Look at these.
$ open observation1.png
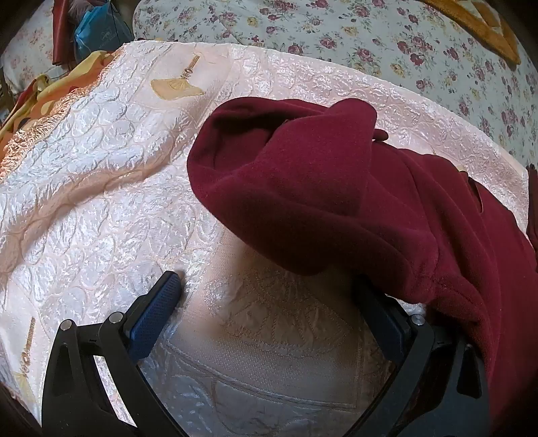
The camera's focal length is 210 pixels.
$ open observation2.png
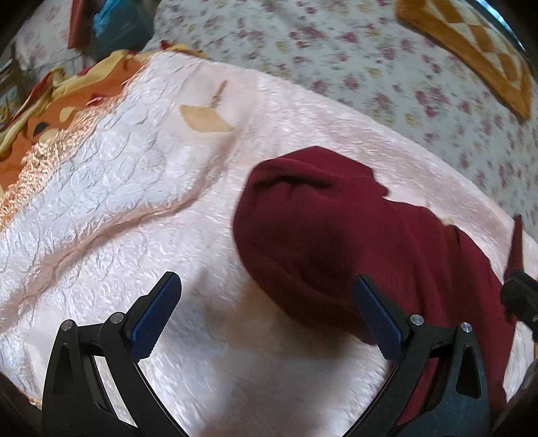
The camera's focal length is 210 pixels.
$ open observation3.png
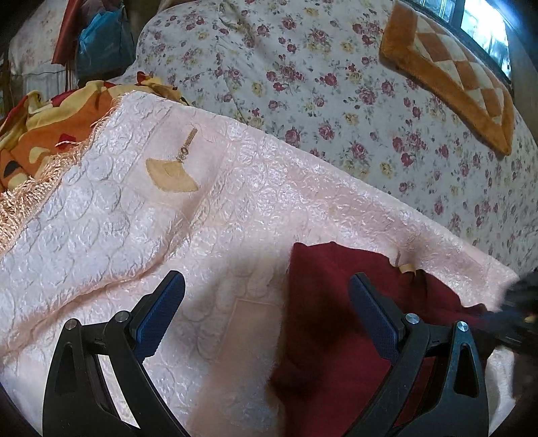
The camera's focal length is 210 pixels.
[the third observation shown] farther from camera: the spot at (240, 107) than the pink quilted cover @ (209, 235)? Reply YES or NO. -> YES.
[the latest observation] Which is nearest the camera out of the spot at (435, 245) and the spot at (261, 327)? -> The spot at (261, 327).
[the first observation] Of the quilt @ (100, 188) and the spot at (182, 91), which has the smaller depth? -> The quilt @ (100, 188).
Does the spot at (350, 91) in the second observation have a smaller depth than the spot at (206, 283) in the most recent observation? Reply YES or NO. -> NO.
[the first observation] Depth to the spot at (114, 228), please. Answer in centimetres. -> 12.6 centimetres.
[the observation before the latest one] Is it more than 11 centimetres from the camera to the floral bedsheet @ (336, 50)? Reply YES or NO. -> YES.
